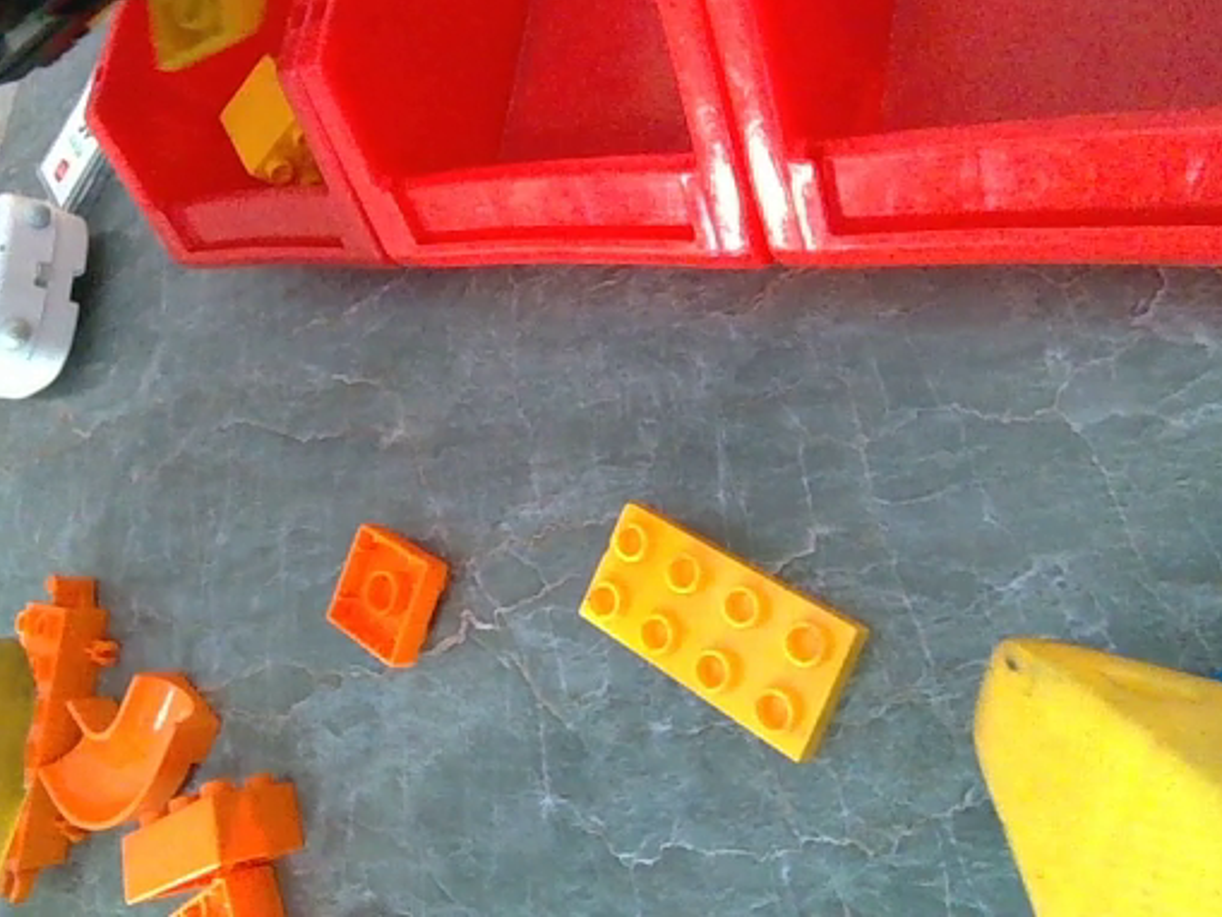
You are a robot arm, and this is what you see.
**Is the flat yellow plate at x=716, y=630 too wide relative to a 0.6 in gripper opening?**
yes

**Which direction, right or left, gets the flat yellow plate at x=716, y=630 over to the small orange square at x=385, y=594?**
left

